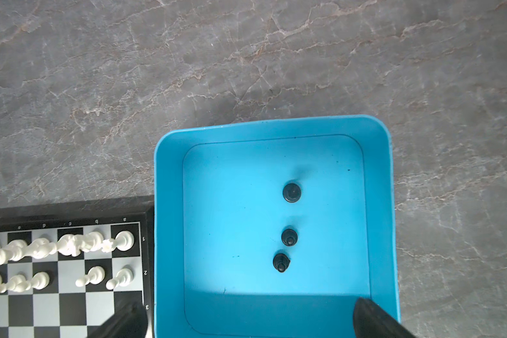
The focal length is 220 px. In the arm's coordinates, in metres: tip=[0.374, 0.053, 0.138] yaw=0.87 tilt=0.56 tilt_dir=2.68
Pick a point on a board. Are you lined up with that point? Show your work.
Board: at (10, 334)
Where the gripper would land: (264, 249)
Gap right in the picture ≈ -0.273 m
Gap up in the picture ≈ -0.087 m
Picture right, in the arm's axes = (cos(yaw), sin(yaw)) = (cos(0.87), sin(0.87)) = (0.645, 0.764)
Picture up, in the arm's axes = (-sin(yaw), cos(yaw)) = (-0.764, 0.645)
Move = gap right · picture right + gap up · picture up = -0.273 · (0.645, 0.764) + (-0.087) · (-0.764, 0.645) = (-0.110, -0.265) m
Target = tip + move = (0.374, 0.053) + (-0.110, -0.265) = (0.264, -0.212) m
Distance to move = √((-0.110)² + (-0.265)²) = 0.287 m
Lined up (within 0.02 m)? 0.287 ≥ 0.02, so no
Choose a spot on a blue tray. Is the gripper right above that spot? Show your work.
Blue tray: at (248, 321)
Where the gripper would land: (264, 249)
Gap right in the picture ≈ -0.018 m
Gap up in the picture ≈ -0.066 m
Picture right, in the arm's axes = (cos(yaw), sin(yaw)) = (cos(0.87), sin(0.87)) = (0.645, 0.764)
Picture up, in the arm's axes = (-sin(yaw), cos(yaw)) = (-0.764, 0.645)
Move = gap right · picture right + gap up · picture up = -0.018 · (0.645, 0.764) + (-0.066) · (-0.764, 0.645) = (0.039, -0.056) m
Target = tip + move = (0.374, 0.053) + (0.039, -0.056) = (0.413, -0.003) m
Distance to move = √(0.039² + (-0.056)²) = 0.068 m
Lined up (within 0.02 m)? 0.068 ≥ 0.02, so no
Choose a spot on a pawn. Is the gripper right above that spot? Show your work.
Pawn: at (123, 278)
Where the gripper would land: (264, 249)
Gap right in the picture ≈ -0.135 m
Gap up in the picture ≈ -0.023 m
Picture right, in the arm's axes = (cos(yaw), sin(yaw)) = (cos(0.87), sin(0.87)) = (0.645, 0.764)
Picture up, in the arm's axes = (-sin(yaw), cos(yaw)) = (-0.764, 0.645)
Move = gap right · picture right + gap up · picture up = -0.135 · (0.645, 0.764) + (-0.023) · (-0.764, 0.645) = (-0.070, -0.118) m
Target = tip + move = (0.374, 0.053) + (-0.070, -0.118) = (0.304, -0.065) m
Distance to move = √((-0.070)² + (-0.118)²) = 0.137 m
Lined up (within 0.02 m)? 0.137 ≥ 0.02, so no
